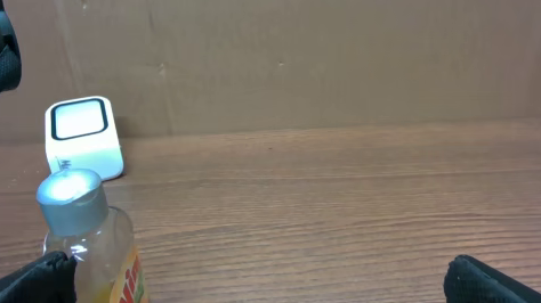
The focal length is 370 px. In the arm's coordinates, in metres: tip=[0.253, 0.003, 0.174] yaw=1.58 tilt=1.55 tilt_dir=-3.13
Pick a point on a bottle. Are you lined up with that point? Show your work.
Bottle: pixel (91, 228)
Where the gripper would land, going straight down: below the picture
Gap right in the picture ≈ -0.094 m
Gap up in the picture ≈ 0.080 m
Picture right, in the arm's axes = (cos(yaw), sin(yaw)) = (cos(1.58), sin(1.58)) = (-0.009, 1.000)
Picture up, in the arm's axes = (-sin(yaw), cos(yaw)) = (-1.000, -0.009)
Move = gap right * picture right + gap up * picture up = -0.094 * (-0.009, 1.000) + 0.080 * (-1.000, -0.009) = (-0.079, -0.095) m
Goal = tip + move = (0.253, 0.003) + (-0.079, -0.095) = (0.174, -0.092) m
Length of the move = sqrt((-0.079)^2 + (-0.095)^2) = 0.124 m
Lined up (within 0.02 m)? 0.124 >= 0.02, so no
